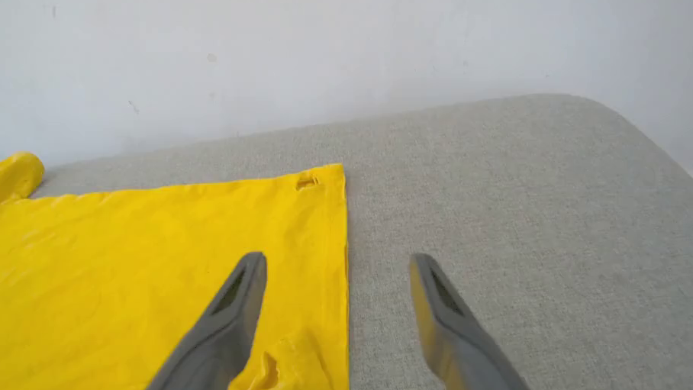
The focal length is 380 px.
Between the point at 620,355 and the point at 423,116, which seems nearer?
the point at 620,355

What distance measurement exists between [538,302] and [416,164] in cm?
15.7

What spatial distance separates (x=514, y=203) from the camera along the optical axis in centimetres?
29.3

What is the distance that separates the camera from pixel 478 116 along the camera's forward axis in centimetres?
40.7

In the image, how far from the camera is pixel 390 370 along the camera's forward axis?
20.4cm

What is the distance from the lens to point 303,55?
476 millimetres

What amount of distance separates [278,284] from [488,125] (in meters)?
0.27

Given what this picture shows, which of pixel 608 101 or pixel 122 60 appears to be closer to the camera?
pixel 122 60

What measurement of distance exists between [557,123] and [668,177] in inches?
4.28

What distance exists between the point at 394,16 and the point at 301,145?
200 mm

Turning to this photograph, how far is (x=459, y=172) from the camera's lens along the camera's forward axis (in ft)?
1.07

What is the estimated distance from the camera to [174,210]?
12.29 inches

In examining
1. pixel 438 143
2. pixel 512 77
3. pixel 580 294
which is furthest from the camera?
pixel 512 77

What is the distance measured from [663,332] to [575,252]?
0.216ft

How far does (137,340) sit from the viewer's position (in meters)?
0.22

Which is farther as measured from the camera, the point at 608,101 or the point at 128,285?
the point at 608,101

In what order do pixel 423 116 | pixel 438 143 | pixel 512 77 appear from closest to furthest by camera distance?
pixel 438 143
pixel 423 116
pixel 512 77

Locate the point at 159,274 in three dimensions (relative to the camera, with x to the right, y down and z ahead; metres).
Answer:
(-0.133, 0.056, 0.262)

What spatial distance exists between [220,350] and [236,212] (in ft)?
0.78

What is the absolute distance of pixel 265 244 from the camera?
273 mm

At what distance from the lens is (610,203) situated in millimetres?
289

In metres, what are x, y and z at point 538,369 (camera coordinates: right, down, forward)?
(0.105, 0.095, 0.201)

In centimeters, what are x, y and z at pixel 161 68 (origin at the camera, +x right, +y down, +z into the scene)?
(-22.9, -15.7, 46.8)
